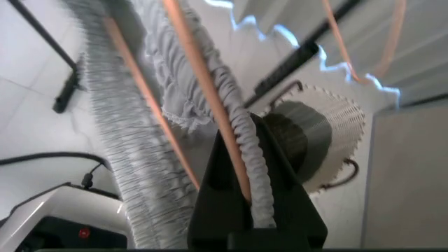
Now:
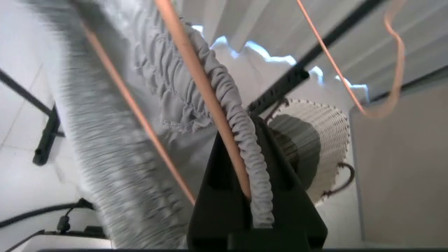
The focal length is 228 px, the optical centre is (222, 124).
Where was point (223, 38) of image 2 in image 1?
[252, 17]
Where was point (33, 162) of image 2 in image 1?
[53, 108]
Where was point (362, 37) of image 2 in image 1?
[402, 33]
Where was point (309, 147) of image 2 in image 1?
[320, 141]
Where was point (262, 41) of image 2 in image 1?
[291, 26]
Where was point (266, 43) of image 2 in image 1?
[295, 28]
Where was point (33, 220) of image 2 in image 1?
[46, 161]
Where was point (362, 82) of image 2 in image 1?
[394, 87]
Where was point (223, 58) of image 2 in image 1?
[249, 39]
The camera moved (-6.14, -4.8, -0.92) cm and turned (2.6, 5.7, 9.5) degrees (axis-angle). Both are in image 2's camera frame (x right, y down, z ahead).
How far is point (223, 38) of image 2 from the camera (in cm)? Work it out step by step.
In image 1: (252, 17)
Lens distortion: small
Without the rotation = (252, 17) rotated by (-2.6, -5.7, -9.5) degrees = (212, 28)
Disparity in x = 212 − 223 = -11 px
Pixels from centre = 212 − 222 = -10 px
Depth = (focal length × move right − pixels from centre × move ahead) ÷ disparity = (228 × (-6.14) − (-10) × (-0.92)) ÷ (-11) = (-1399.92 − 9.2) ÷ (-11) = -1409.12 ÷ (-11) = 128.1 cm
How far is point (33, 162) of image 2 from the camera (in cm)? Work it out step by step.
In image 1: (53, 108)
Lens distortion: small
Without the rotation = (53, 108) rotated by (-2.6, -5.7, -9.5) degrees = (15, 150)
Disparity in x = 15 − 33 = -18 px
Pixels from centre = 15 − 222 = -207 px
Depth = (focal length × move right − pixels from centre × move ahead) ÷ disparity = (228 × (-6.14) − (-207) × (-0.92)) ÷ (-18) = (-1399.92 − 190.44) ÷ (-18) = -1590.36 ÷ (-18) = 88.4 cm
